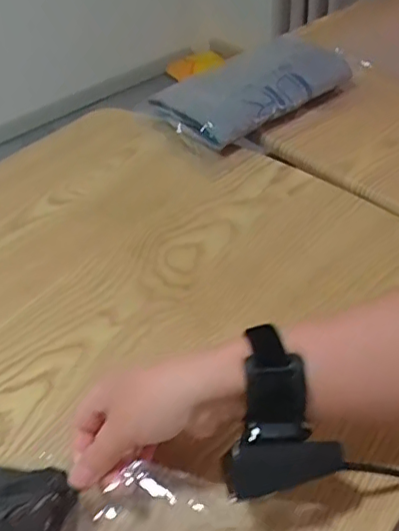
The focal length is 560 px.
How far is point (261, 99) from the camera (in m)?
0.733
